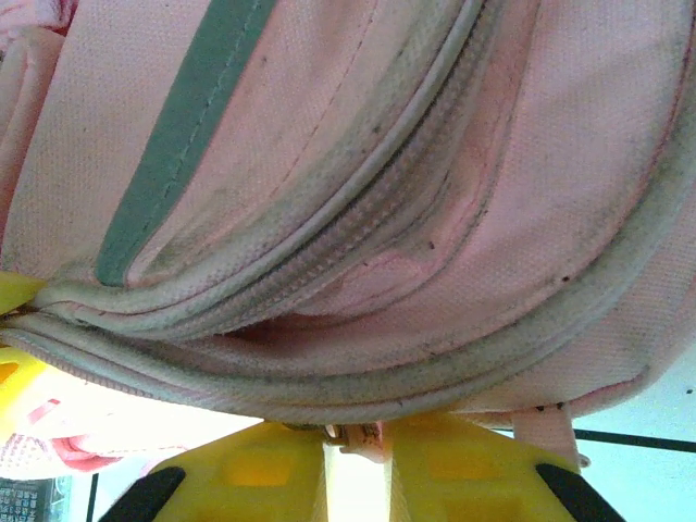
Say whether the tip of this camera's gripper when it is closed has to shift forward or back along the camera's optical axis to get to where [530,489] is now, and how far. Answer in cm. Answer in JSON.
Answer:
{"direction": "back", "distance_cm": 3.5}

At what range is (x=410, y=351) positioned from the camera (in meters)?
0.08

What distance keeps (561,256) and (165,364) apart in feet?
0.24

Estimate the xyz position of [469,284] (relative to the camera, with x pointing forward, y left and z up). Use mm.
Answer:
(80, -23, -4)

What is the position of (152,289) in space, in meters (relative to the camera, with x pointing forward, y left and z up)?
(0.078, 0.036, -0.004)

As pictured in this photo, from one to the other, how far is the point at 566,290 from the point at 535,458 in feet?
0.09

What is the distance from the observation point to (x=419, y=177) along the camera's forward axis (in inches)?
3.01

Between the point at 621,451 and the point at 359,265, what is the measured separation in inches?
6.33

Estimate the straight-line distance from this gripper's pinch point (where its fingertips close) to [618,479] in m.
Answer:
0.14

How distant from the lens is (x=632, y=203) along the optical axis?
0.250ft

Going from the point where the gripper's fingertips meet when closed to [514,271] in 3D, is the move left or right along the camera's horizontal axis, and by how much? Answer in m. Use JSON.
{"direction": "right", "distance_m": 0.028}

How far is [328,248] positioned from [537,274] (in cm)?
3.8

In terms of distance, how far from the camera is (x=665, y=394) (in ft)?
0.56

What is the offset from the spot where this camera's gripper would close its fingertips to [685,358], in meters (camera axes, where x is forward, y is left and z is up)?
(0.079, -0.135, -0.003)

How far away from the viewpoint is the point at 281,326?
83 millimetres

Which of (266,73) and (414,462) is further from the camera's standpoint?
(266,73)

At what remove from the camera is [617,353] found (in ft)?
0.27

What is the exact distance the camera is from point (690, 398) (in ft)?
0.56

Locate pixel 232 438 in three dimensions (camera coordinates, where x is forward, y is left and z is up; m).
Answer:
(0.074, 0.020, -0.030)

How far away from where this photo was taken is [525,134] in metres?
0.08

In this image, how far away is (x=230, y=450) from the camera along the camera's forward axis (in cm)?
7.0

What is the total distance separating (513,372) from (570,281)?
0.02 m

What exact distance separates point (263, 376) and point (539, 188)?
6.1cm
